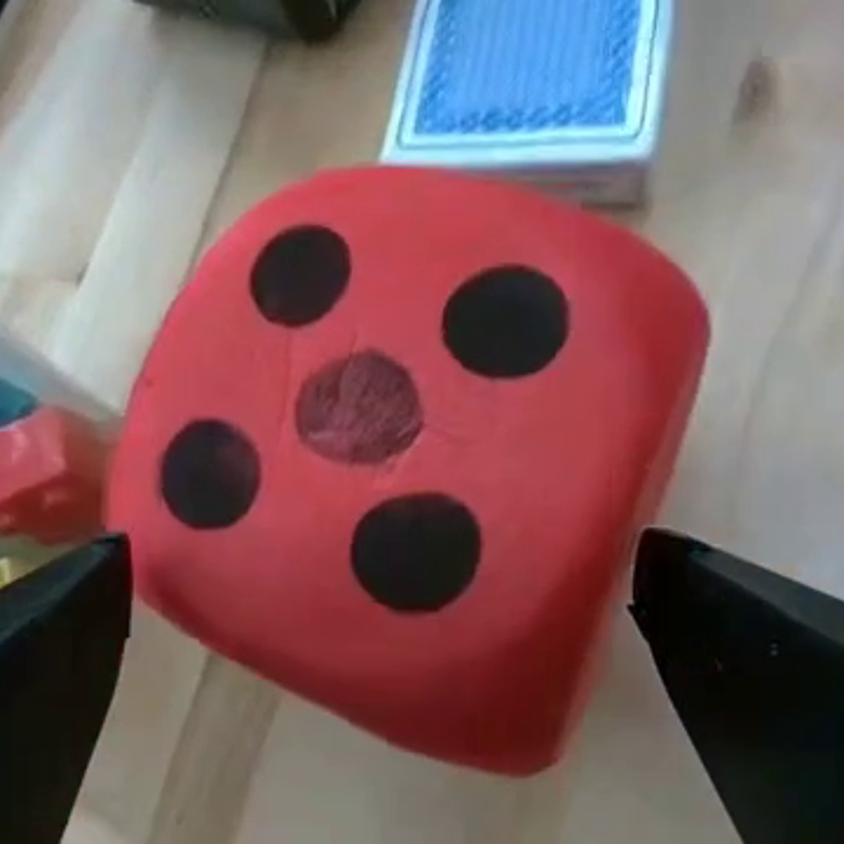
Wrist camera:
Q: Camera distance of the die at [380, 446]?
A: 4.0 inches
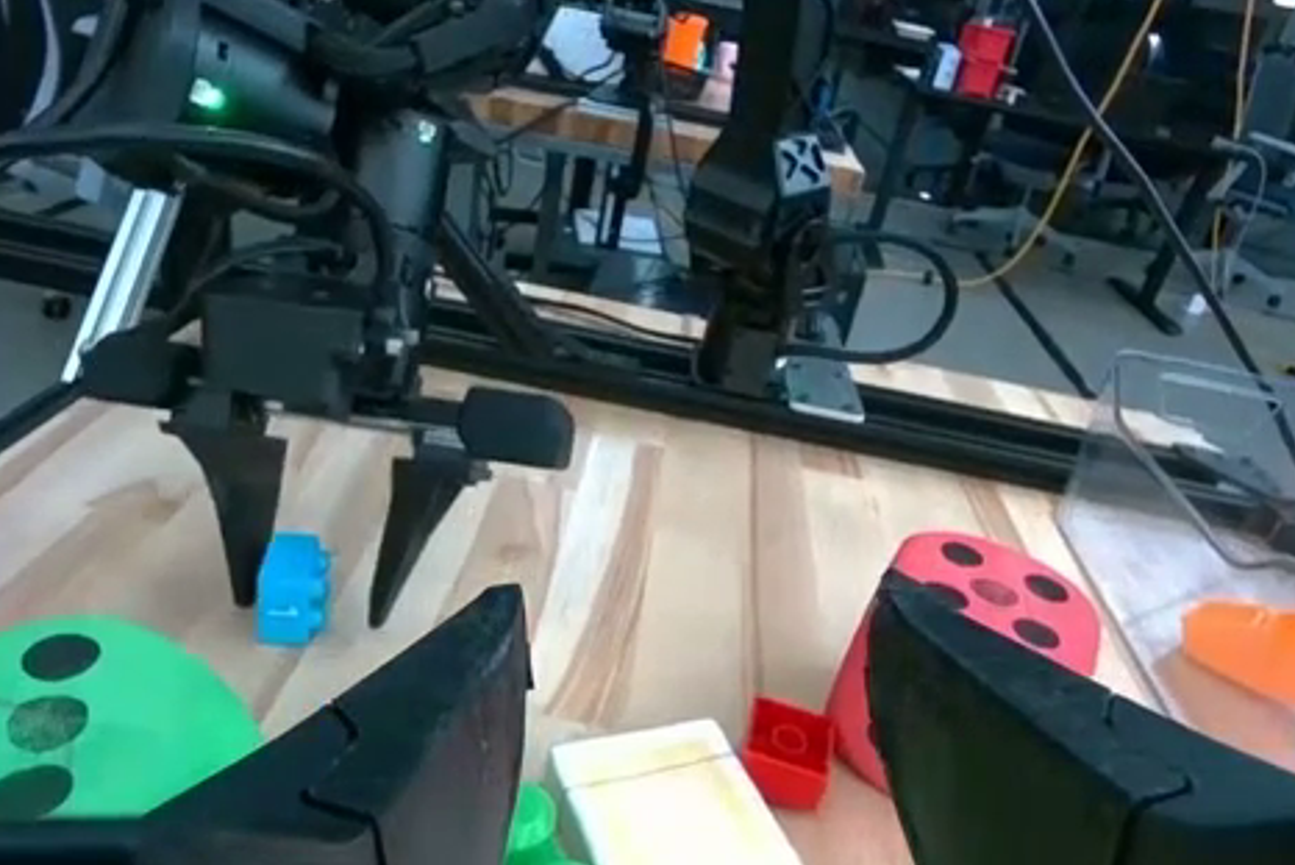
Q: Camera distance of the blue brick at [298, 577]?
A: 13.8 inches
